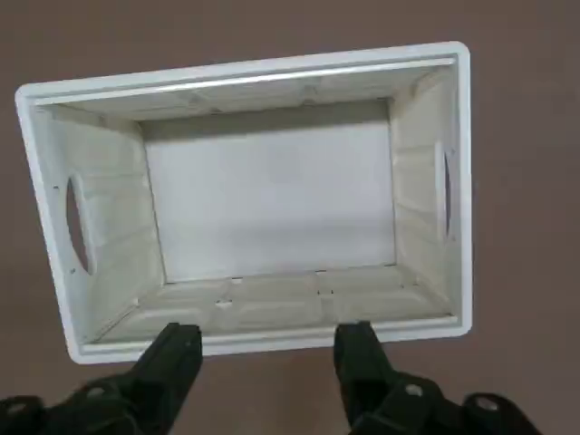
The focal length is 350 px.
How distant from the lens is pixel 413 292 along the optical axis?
1.410 feet

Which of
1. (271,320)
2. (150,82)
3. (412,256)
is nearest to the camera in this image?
(150,82)

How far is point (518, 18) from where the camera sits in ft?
1.652

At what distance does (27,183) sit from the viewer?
0.551 m

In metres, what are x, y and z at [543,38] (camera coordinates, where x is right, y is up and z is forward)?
(0.364, 0.266, 0.506)

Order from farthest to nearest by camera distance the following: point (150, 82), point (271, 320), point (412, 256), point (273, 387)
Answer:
point (273, 387) > point (412, 256) > point (271, 320) > point (150, 82)

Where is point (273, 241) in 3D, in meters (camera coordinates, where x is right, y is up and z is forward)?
(-0.030, -0.031, 0.536)

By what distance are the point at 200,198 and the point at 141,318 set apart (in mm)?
189

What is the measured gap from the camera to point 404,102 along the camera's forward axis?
1.505ft

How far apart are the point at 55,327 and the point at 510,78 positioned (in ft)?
2.722

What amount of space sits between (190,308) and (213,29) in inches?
15.86

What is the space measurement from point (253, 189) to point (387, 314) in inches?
10.35

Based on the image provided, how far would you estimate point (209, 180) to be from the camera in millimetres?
523

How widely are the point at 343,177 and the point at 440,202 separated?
166 millimetres

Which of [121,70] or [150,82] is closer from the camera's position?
[150,82]

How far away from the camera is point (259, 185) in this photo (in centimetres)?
52.3

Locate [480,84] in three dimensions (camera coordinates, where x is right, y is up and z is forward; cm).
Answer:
(27.9, 20.3, 51.7)

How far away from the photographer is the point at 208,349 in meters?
0.360

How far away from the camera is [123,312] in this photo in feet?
1.427

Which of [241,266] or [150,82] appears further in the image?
[241,266]

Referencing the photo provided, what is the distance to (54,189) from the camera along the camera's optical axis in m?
0.349

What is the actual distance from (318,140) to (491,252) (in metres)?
0.328

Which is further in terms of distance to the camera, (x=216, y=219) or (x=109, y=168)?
(x=216, y=219)
